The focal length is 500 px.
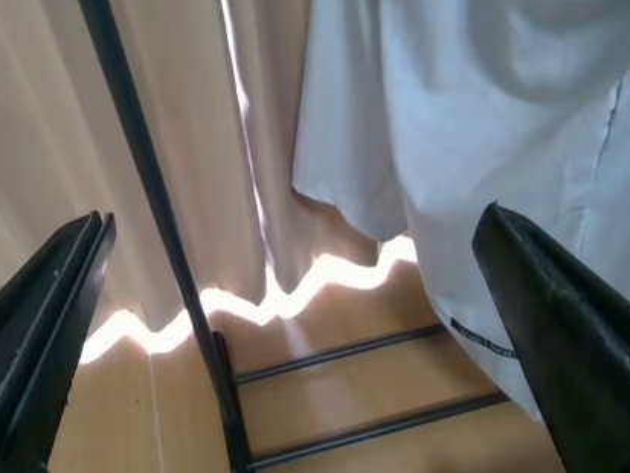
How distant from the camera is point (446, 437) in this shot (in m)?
0.83

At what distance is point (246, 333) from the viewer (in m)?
0.96

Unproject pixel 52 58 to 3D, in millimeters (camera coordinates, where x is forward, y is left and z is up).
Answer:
(545, 305, 208)

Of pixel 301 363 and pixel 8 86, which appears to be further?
pixel 301 363

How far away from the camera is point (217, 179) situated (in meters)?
0.74

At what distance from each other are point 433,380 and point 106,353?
0.62 metres

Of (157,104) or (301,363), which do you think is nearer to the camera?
(157,104)

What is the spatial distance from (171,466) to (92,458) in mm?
142

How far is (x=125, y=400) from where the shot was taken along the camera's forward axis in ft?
2.84

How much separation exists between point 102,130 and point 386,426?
2.113ft

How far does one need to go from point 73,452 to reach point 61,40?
2.193 feet

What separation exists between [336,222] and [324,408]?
0.32m

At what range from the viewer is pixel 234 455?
79.5cm

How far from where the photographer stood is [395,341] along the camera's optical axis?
934 millimetres

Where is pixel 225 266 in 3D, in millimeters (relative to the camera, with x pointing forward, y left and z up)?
(872, 163, -52)

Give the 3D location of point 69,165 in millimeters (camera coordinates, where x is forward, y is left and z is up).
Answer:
(636, 332, 97)

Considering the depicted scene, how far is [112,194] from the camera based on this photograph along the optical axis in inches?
27.39

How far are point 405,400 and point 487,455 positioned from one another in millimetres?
148

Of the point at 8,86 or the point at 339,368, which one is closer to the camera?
the point at 8,86

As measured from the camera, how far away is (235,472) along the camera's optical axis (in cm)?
77.7

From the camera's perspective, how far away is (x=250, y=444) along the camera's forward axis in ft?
2.68
